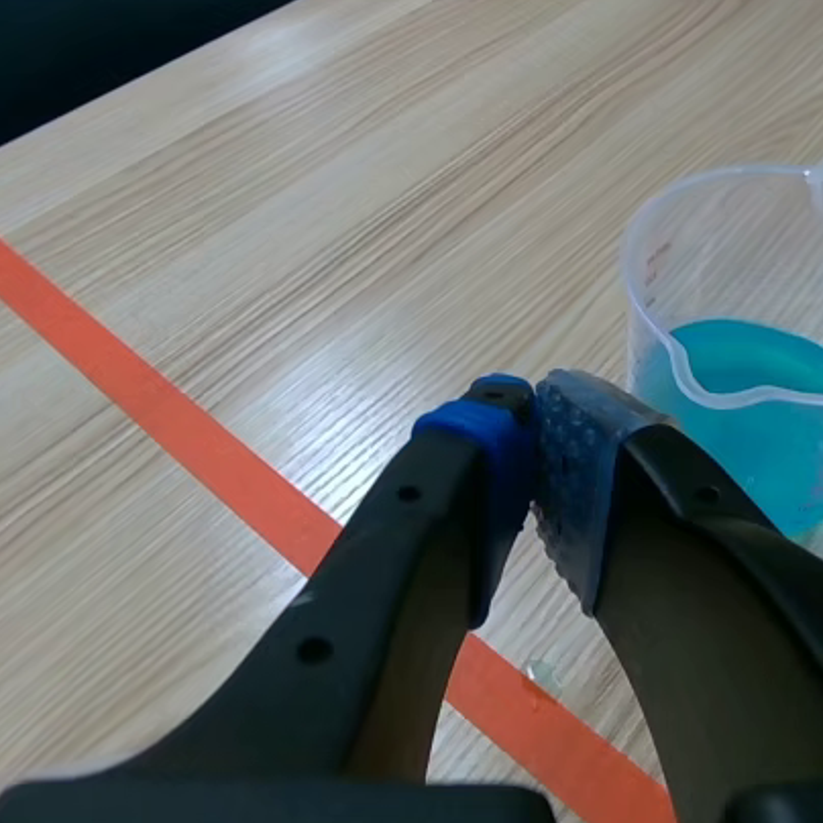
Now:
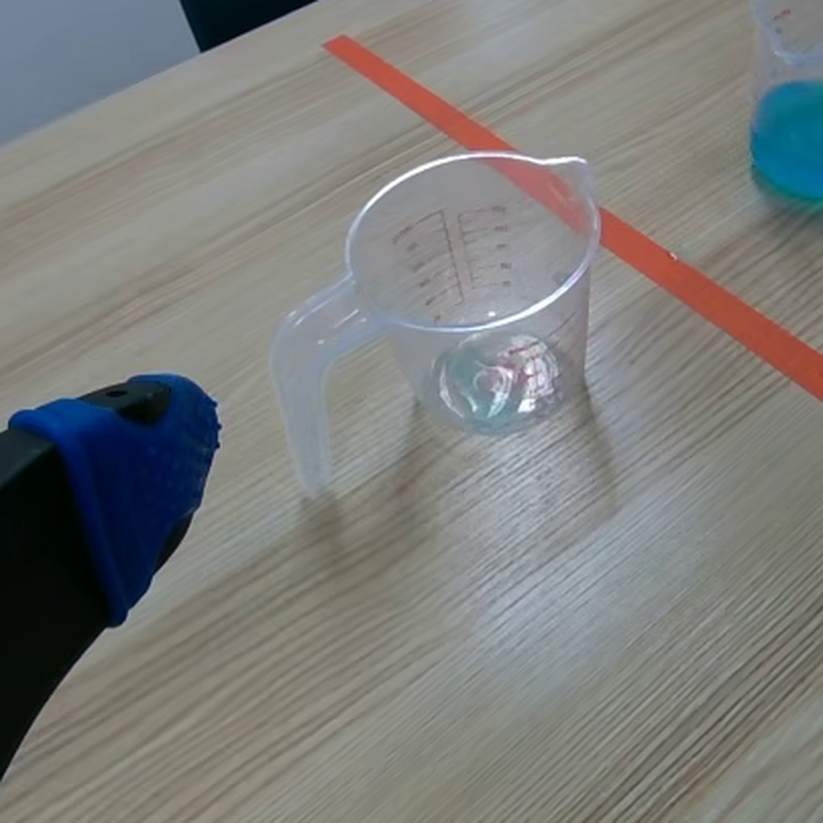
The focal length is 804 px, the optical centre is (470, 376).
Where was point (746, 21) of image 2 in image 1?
[580, 192]
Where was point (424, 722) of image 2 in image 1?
out of view
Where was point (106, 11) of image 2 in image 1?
out of view
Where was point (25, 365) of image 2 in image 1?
out of view
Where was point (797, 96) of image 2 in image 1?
[716, 429]
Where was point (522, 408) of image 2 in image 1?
out of view
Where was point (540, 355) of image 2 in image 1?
out of view
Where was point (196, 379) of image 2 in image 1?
out of view
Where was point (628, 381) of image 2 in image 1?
out of view
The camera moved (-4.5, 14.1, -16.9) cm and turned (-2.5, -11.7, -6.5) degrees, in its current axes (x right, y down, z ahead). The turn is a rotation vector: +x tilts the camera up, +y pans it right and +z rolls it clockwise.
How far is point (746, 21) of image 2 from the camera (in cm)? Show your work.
Match in image 1: (580, 192)
Lens distortion: small
Corrected for the turn = (580, 192) rotated by (2.5, 11.7, 6.5) degrees = (781, 168)
Disparity in y = 168 - 21 = 147 px
Pixels from centre = 168 - 376 = -208 px
Depth = (focal length · move down - pixels from centre · move ahead) / disparity = (804 · 14.1 - (-208) · (-16.9)) / 147 = (11336.4 - 3515.2) / 147 = 7821.2 / 147 = 53.2 cm
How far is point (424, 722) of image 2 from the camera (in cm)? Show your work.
Match in image 1: out of view, so can't triangulate
Estimated depth ≈ 27.0 cm
